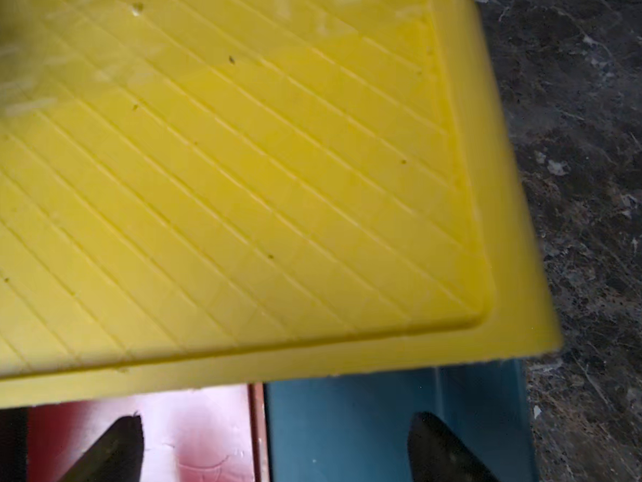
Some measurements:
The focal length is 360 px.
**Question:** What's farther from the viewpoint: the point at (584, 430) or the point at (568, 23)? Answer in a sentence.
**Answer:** Comparing the point at (568, 23) and the point at (584, 430), the more distant object is the point at (568, 23).

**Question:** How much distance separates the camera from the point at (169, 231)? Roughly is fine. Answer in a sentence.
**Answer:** The range from the camera to the point at (169, 231) is 9 cm.

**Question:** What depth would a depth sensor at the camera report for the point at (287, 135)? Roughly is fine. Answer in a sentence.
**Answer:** The photo places the point at (287, 135) at a depth of 10 cm.

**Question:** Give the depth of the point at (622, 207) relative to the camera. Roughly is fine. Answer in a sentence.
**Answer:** The range from the camera to the point at (622, 207) is 32 cm.

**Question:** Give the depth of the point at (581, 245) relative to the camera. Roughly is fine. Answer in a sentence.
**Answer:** Relative to the camera, the point at (581, 245) sits at a depth of 32 cm.

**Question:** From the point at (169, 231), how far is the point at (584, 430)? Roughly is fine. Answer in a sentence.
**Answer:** A string stretched from the point at (169, 231) to the point at (584, 430) would measure 33 cm.

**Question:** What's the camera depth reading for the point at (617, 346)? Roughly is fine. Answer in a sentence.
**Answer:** The distance between the lens and the point at (617, 346) is 31 cm.

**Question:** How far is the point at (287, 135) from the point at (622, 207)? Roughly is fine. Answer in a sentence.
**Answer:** The real-world distance between the point at (287, 135) and the point at (622, 207) is approximately 33 cm.

